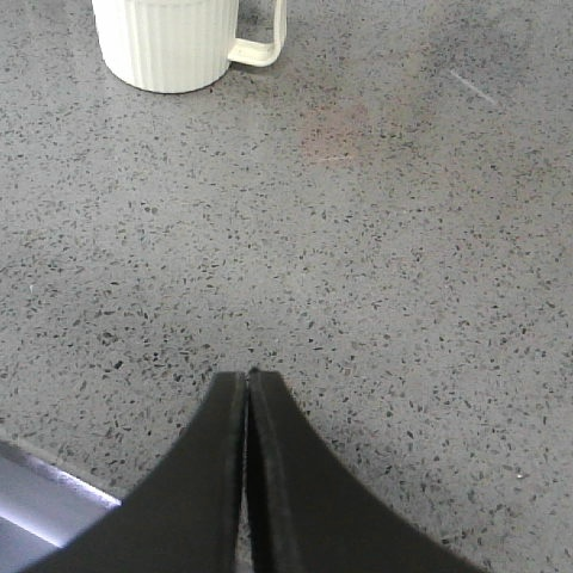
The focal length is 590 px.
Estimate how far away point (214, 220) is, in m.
0.278
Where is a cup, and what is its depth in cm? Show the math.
Pixel: (167, 47)
Edge pixels: (100, 46), (282, 46)
Apparent size = 282 - 100 = 182 px
Physical size ≈ 9.8 cm
Depth = focal length * physical size / apparent size = 590 * 9.8 / 182 = 31.8 cm
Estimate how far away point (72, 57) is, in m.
0.332
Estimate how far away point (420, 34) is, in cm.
37.5
